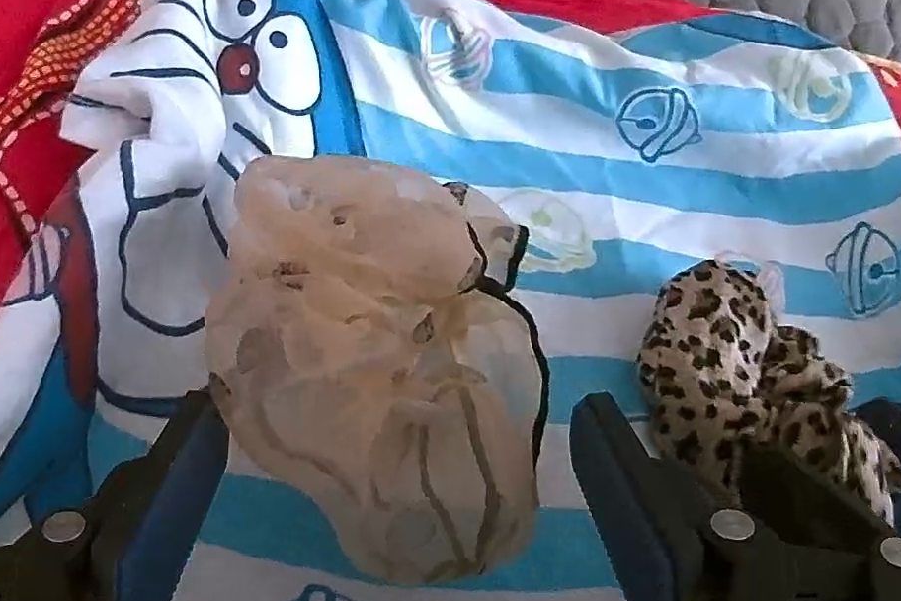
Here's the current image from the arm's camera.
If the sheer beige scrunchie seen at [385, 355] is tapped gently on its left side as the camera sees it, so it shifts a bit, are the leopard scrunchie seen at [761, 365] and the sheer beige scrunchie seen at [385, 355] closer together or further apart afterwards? closer together
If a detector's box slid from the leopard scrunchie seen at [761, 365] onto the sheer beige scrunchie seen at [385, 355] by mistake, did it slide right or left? left
